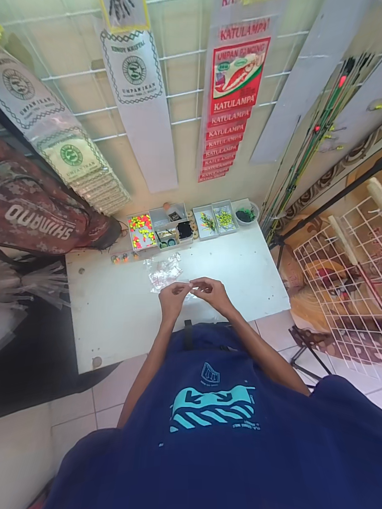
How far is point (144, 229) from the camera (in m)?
0.713
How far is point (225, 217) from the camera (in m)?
0.807
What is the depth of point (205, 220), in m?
0.794
